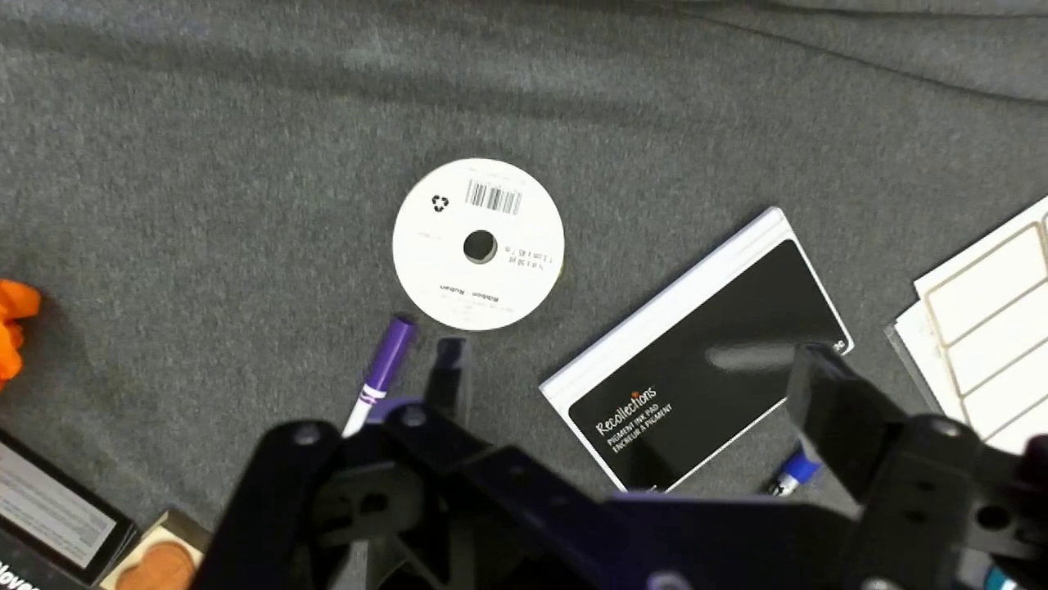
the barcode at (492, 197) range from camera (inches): 13.6
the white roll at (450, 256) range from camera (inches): 13.8
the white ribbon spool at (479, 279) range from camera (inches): 14.1
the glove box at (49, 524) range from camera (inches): 13.1
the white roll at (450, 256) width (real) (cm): 10.1
